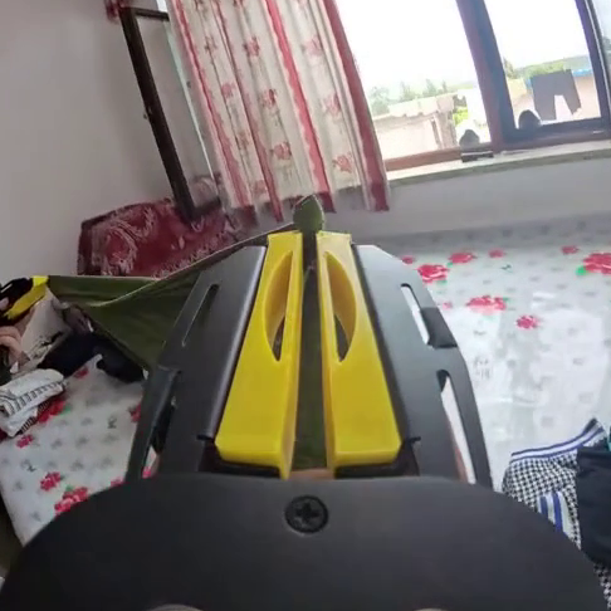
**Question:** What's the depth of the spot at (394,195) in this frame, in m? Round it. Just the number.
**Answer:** 1.5

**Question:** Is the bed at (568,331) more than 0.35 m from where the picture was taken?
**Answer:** yes

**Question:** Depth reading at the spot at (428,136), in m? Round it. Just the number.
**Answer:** 1.5

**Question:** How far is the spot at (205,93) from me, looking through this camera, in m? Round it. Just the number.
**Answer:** 1.6

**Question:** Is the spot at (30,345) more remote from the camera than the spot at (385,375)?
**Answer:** yes

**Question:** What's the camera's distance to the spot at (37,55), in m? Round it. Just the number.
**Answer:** 1.3

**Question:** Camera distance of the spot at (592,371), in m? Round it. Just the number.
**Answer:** 0.6

